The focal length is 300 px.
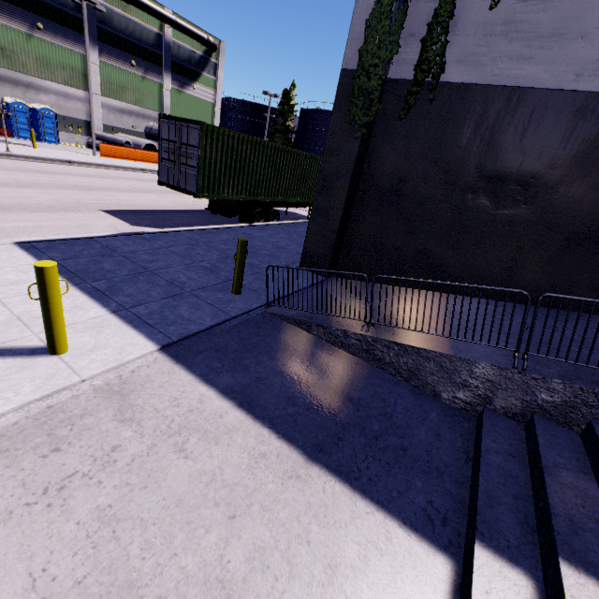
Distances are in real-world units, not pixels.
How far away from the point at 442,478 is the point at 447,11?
8.34 m

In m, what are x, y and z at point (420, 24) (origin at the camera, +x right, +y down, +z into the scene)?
(2.58, -5.86, 6.39)

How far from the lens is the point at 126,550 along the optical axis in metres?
2.21

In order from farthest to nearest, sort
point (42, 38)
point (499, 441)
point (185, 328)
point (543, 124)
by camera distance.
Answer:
point (42, 38)
point (543, 124)
point (185, 328)
point (499, 441)

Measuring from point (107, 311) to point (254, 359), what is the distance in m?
2.56

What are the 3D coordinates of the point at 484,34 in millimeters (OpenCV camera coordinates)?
(3636, -5219, 5891)

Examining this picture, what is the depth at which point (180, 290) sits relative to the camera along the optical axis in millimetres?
6043

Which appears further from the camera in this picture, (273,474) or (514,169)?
(514,169)

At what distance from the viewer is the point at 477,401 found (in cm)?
430

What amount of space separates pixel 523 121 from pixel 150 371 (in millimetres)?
8012

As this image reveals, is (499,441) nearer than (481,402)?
Yes

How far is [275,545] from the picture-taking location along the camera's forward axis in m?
2.43

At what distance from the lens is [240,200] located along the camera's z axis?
43.3 feet

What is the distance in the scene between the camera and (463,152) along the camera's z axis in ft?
21.4

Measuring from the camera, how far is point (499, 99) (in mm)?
6012

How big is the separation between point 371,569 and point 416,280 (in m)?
3.50

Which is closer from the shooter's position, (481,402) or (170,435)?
(170,435)

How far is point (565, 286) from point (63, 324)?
346 inches

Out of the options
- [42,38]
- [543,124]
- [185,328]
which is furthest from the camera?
[42,38]

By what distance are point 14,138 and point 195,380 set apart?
34.2m

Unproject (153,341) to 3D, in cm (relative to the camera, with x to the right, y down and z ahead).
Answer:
(-216, 61, 441)

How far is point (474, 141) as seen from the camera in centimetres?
638

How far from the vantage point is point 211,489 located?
2717 millimetres
